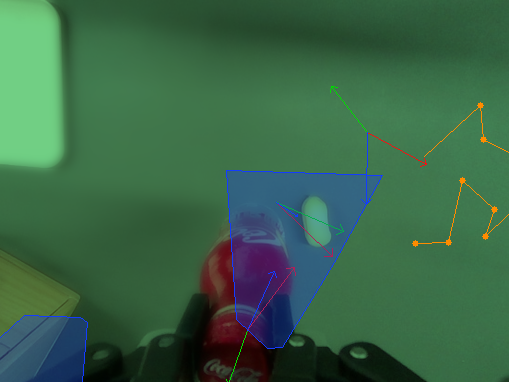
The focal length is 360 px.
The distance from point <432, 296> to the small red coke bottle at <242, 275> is 612mm.
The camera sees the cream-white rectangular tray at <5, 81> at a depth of 584mm.
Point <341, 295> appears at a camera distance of 649mm.
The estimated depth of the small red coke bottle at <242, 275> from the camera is 155mm.
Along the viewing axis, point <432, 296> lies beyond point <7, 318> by 115mm.
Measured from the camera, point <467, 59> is 561mm away.
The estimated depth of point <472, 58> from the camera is 560mm.
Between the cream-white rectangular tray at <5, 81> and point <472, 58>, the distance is 761mm.
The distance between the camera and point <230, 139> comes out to 596mm.
